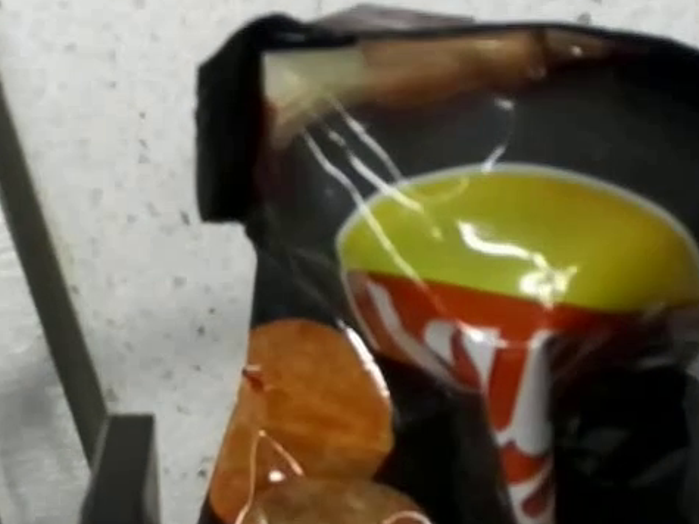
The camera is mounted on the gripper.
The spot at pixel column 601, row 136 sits 5.3in from the camera.
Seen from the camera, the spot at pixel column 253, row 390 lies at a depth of 7.0in.
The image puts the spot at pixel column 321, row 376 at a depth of 6.8in.
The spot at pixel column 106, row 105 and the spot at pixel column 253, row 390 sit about 2.4in from each other.
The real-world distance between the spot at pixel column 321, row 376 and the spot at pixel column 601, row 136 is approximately 2.4in.
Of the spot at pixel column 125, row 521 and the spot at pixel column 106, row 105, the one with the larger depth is the spot at pixel column 106, row 105.
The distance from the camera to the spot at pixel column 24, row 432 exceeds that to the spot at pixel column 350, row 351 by 1.5in.
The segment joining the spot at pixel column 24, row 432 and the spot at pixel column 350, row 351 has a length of 3.1in.
